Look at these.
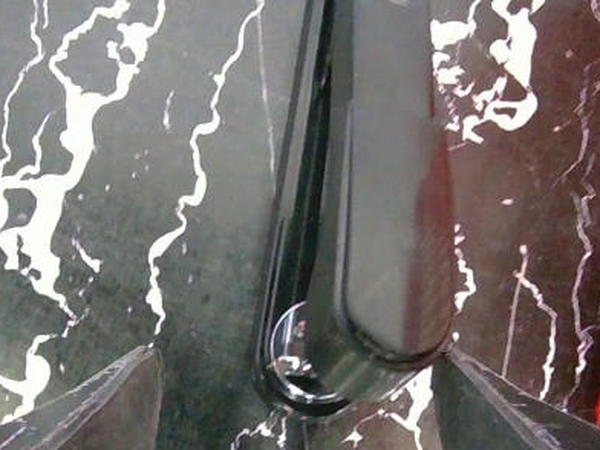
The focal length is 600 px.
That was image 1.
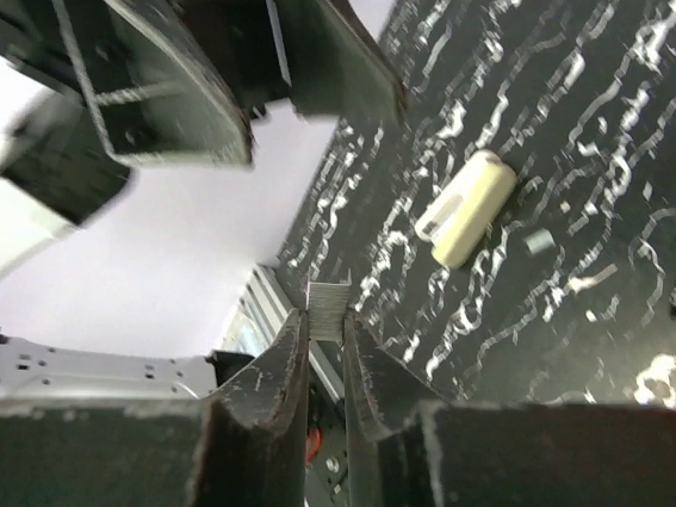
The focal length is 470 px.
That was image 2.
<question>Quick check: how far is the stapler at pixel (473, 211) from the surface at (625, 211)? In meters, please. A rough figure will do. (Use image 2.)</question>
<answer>0.12</answer>
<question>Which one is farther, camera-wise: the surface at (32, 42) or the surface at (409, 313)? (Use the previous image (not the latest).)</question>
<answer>surface at (32, 42)</answer>
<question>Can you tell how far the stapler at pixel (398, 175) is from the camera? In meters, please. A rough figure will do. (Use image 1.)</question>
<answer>0.13</answer>
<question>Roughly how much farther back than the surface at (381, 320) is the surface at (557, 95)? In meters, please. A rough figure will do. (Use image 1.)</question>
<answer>0.12</answer>
